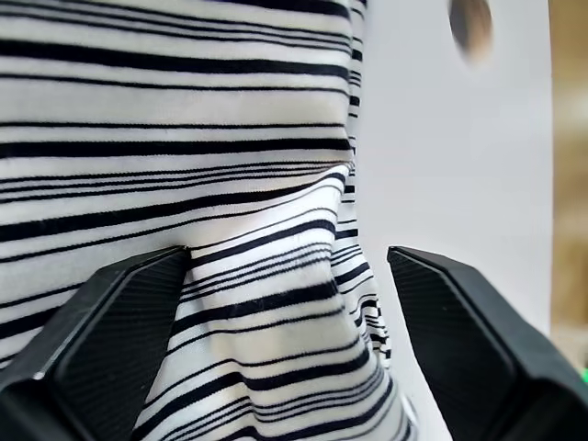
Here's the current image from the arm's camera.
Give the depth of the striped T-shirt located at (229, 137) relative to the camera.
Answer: I'd say 9.0 cm.
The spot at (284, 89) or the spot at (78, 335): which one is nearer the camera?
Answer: Closer: the spot at (78, 335)
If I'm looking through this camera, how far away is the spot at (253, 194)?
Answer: Estimated at 9.7 cm.
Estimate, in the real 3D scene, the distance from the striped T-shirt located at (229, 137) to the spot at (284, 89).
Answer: Roughly 2.4 cm in a straight line.
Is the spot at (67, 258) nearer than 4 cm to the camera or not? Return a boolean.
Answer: False
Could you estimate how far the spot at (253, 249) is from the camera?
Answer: Maybe 9.6 cm.
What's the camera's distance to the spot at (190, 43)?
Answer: Roughly 7.9 cm.
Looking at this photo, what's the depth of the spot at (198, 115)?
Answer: It's about 8.5 cm away.
